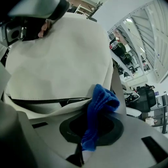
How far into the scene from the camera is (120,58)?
905mm

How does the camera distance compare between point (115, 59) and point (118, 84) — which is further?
point (115, 59)

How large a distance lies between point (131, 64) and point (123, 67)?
13.84 inches

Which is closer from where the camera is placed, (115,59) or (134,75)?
(115,59)

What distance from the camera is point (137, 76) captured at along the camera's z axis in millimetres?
1162

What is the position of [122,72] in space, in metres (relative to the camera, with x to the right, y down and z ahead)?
(1.252, -0.394, 1.284)

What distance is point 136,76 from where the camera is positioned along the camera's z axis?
45.93 inches

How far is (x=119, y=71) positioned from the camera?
4.162ft

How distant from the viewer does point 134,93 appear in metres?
0.537

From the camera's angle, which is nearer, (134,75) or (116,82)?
(116,82)

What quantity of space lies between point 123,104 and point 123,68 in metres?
1.018

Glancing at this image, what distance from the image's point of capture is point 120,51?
0.719m

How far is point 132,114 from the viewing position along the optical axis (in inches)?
15.85

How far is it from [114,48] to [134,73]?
4.918ft

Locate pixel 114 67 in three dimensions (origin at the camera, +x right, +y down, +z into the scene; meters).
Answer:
(0.330, -0.190, 0.459)

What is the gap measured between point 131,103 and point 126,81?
4.741ft

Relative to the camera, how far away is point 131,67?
96.8 cm

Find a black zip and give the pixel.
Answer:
[42,101]
